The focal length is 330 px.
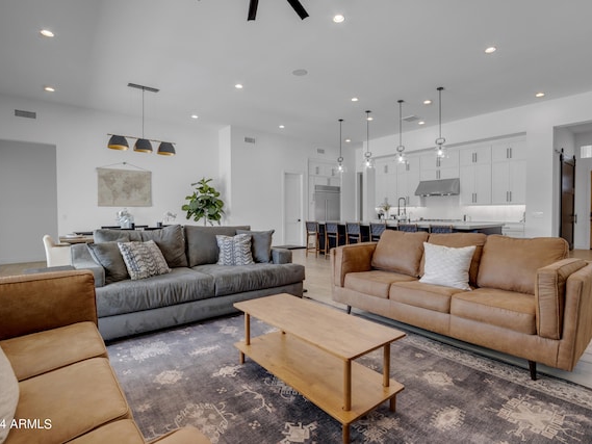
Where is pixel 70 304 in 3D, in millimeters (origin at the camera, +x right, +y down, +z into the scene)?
(-1305, 476, 1958)

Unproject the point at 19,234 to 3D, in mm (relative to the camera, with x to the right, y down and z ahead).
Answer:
(-6090, 275, 7504)

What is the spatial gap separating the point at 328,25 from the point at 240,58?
1388 millimetres

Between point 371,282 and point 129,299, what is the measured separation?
217cm

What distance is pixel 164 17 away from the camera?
3.51 metres

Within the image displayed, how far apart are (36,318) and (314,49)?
3.90 meters

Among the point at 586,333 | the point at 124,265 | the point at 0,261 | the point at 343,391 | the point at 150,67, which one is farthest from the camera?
the point at 0,261

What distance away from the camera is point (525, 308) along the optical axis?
215 centimetres

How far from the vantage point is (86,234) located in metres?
5.67

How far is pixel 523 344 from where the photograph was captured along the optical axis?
2.12 m

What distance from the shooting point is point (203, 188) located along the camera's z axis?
7.81 metres

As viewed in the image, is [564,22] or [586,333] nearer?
[586,333]

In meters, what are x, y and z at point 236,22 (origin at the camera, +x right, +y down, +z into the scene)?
(-0.63, -2.15, 3.56)

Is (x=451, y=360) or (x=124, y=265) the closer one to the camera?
(x=451, y=360)

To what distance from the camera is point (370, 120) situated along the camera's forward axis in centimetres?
725

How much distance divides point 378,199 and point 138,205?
20.6ft

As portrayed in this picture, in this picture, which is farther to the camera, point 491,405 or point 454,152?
point 454,152

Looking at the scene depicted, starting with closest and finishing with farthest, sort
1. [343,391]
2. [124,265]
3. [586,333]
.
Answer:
[343,391]
[586,333]
[124,265]

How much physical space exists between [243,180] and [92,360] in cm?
697

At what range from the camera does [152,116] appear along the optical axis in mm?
7290

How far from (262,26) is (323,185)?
6434 millimetres

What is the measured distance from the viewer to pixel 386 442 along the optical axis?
1.56 meters

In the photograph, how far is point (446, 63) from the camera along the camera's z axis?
444 cm
